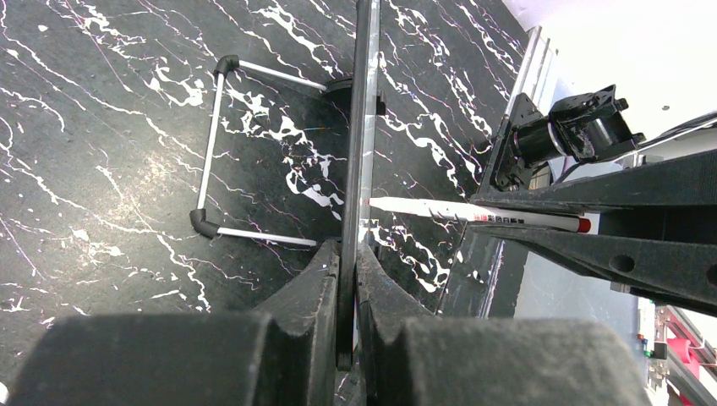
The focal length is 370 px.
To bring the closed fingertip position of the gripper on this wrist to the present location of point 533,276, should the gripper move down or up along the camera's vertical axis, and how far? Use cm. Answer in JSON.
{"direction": "down", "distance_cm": 8.0}

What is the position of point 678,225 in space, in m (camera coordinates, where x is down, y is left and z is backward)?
(0.008, -0.146, -0.161)

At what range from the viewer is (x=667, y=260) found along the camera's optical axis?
0.477ft

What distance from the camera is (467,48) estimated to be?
0.54 meters

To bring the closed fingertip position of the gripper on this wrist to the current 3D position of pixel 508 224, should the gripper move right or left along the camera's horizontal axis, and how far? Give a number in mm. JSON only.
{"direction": "right", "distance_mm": 90}

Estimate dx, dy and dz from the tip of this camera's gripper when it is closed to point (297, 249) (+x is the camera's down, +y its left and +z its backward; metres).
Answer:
(0.019, 0.045, -0.170)

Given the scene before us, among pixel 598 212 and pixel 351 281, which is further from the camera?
pixel 598 212

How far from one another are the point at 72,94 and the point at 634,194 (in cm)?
34.0

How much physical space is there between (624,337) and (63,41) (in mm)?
846

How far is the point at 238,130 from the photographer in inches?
12.32

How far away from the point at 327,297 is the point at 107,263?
22.1 cm

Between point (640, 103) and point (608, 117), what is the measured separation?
39.8 cm

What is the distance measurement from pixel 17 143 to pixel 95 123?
1.75 inches

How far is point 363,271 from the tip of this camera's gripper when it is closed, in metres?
0.04

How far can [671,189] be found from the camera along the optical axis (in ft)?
0.48

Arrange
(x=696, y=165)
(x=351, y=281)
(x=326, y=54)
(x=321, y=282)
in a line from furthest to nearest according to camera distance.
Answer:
(x=326, y=54)
(x=696, y=165)
(x=351, y=281)
(x=321, y=282)

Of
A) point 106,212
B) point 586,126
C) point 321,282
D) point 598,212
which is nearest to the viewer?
point 321,282

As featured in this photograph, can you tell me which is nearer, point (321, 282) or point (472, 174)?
point (321, 282)

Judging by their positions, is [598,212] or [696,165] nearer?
[696,165]

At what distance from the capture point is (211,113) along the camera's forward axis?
11.91 inches

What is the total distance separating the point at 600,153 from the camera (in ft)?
1.47

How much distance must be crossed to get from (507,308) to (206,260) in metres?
0.37

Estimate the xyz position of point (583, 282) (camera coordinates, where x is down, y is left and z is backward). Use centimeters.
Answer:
(12.2, -37.5, -58.5)

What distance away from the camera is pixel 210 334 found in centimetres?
3.2

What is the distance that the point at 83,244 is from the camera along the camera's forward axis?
0.24 meters

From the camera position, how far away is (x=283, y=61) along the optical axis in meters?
0.35

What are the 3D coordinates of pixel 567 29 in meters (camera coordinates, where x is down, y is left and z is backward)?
(-0.323, -0.394, -0.658)
